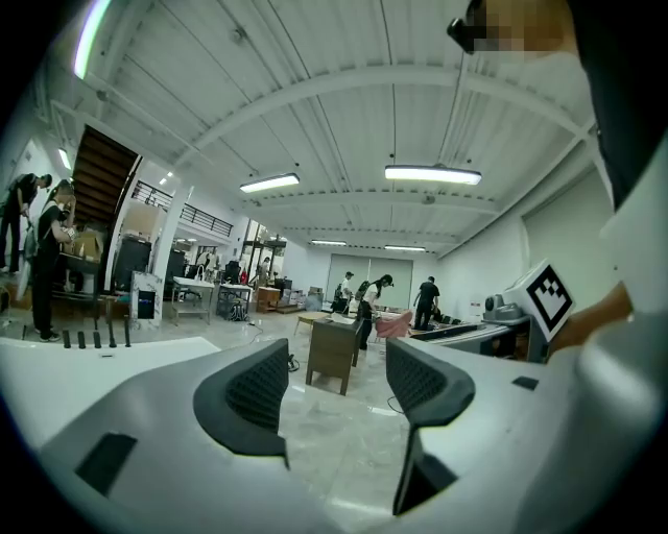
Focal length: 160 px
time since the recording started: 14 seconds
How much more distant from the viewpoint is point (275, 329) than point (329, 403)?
Looks like 2.06m.
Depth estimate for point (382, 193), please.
Depth: 2.57m.
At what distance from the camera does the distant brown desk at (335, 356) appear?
The depth is 1.52m.
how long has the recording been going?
it's been going for 14 seconds.
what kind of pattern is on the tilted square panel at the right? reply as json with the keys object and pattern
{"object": "square panel", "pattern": "black and white blocky marker"}
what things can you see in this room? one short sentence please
there are several people, some desks and tables, boxes, ceiling lights and a pair of gripper jaws.
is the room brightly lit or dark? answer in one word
bright
